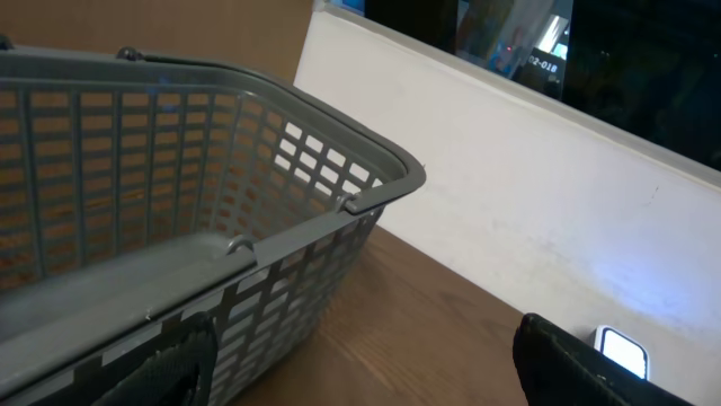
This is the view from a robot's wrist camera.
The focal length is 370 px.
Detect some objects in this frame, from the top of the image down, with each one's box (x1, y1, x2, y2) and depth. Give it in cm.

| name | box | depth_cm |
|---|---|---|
| gray plastic basket | [0, 47, 425, 405] | 43.1 |
| white plastic device | [594, 325, 650, 380] | 58.4 |

